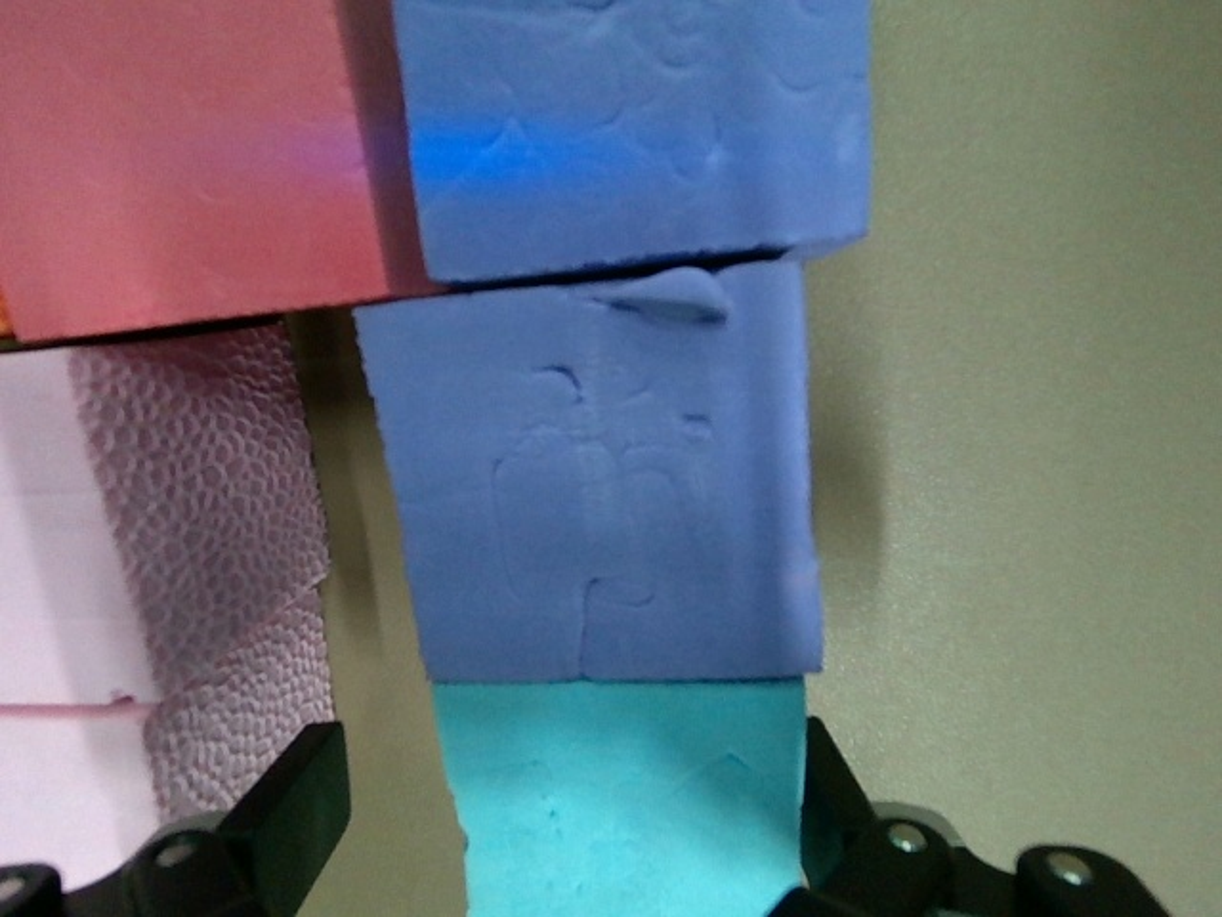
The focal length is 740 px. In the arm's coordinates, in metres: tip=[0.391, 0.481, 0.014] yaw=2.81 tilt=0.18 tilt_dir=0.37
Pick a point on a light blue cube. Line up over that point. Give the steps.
Light blue cube: pixel (631, 805)
Where the gripper would land: (567, 730)
Offset right in the picture ≈ 0.019 m
Offset up in the picture ≈ 0.016 m, after correcting for the viewing angle (in raw pixels, the point is below the landing spot)
Picture right, in the arm's axes = (cos(yaw), sin(yaw)) = (cos(2.81), sin(2.81)) = (-0.946, 0.326)
Picture up, in the arm's axes = (-sin(yaw), cos(yaw)) = (-0.326, -0.946)
Move = offset right × picture right + offset up × picture up = 0.019 × (-0.946, 0.326) + 0.016 × (-0.326, -0.946) = (-0.023, -0.009) m
Target = tip + move = (0.391, 0.481) + (-0.023, -0.009) = (0.368, 0.472) m
Distance to move = √((-0.023)² + (-0.009)²) = 0.025 m
Lined up already (within 0.02 m)? 0.025 ≥ 0.02, so no
